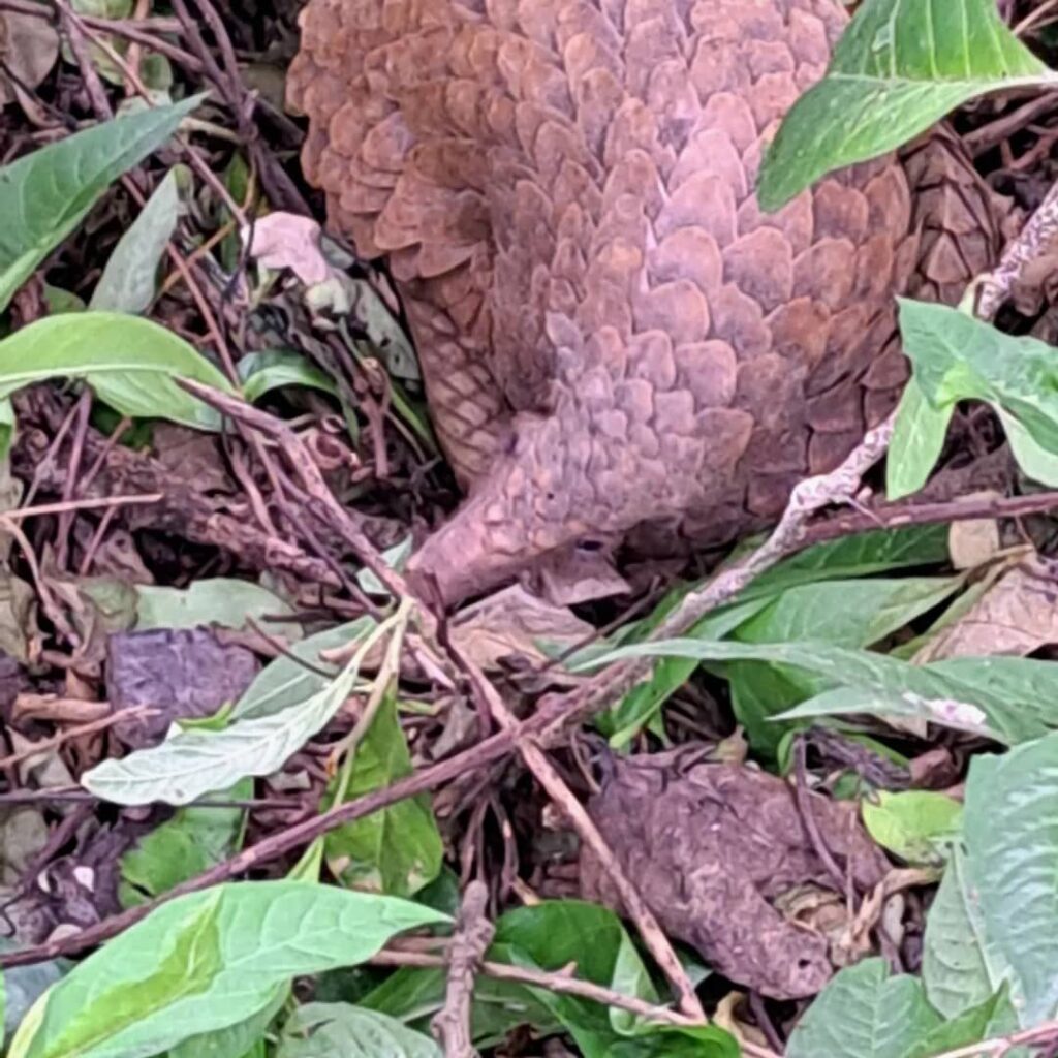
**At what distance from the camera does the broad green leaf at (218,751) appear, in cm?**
82

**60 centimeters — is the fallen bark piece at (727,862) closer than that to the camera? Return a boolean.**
False

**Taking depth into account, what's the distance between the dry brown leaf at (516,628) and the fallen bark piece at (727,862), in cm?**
12

